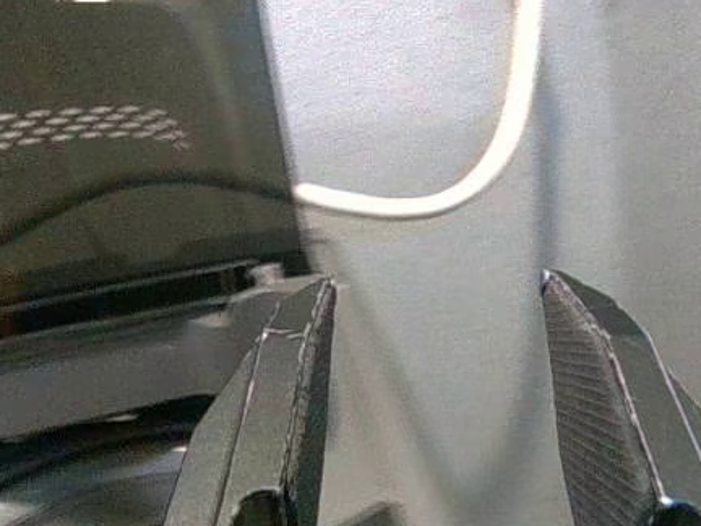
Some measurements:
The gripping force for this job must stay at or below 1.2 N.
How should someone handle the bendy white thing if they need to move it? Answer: Hold it gently and move it slowly, without yanking it or bending it sharply.
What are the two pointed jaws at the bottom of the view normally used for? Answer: They are normally used for gripping and picking things up.
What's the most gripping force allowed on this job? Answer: The most gripping force allowed is 1.2 N.
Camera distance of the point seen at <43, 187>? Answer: 45.6 cm
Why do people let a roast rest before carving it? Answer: Resting helps the meat hold on to its juices when it is cut.
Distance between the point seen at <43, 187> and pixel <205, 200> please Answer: 11.2 cm
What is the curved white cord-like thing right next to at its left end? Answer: Its left end is right next to the edge of a dark, shiny panel.
